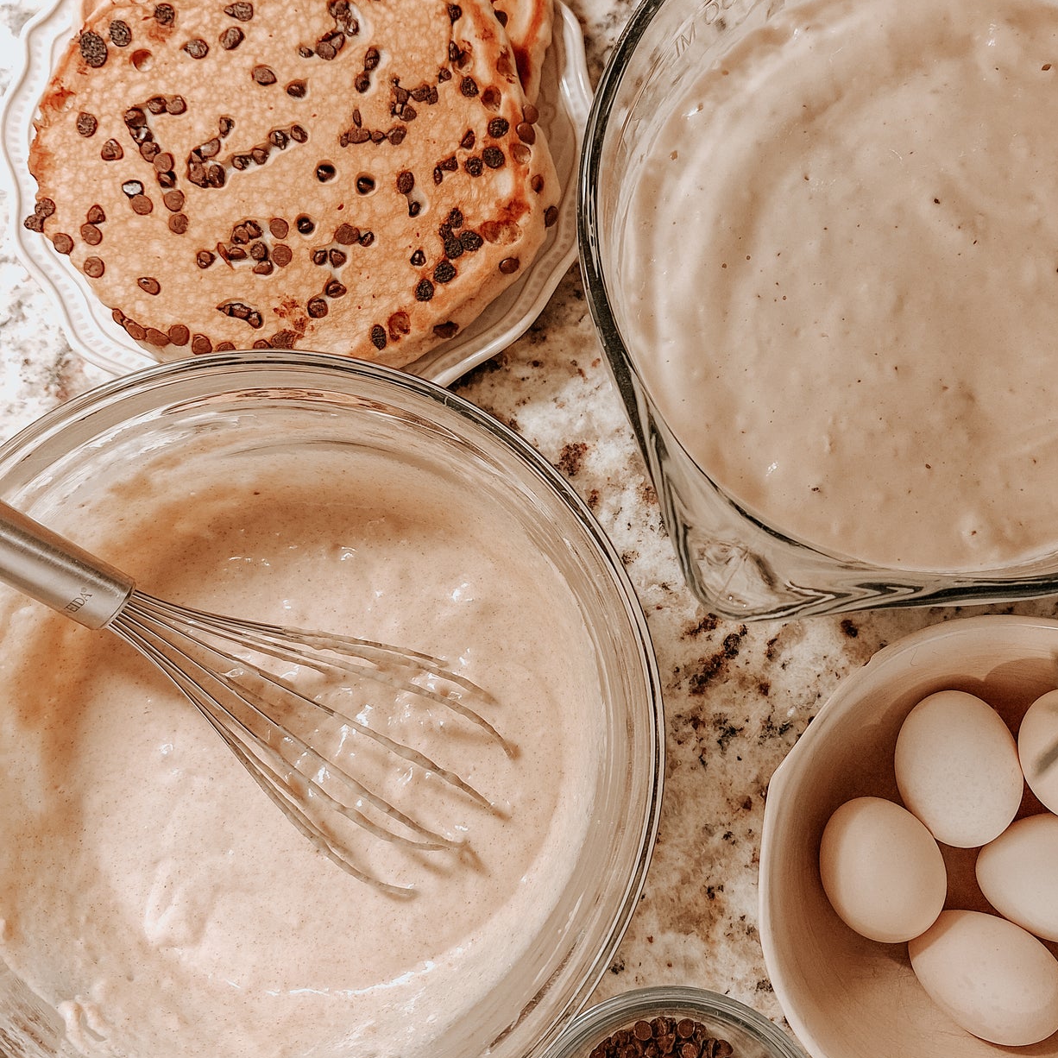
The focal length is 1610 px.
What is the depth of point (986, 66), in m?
0.420
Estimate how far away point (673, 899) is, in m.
0.509
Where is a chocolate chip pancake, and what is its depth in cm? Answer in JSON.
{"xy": [292, 153], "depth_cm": 49.3}
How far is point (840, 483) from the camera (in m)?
0.418
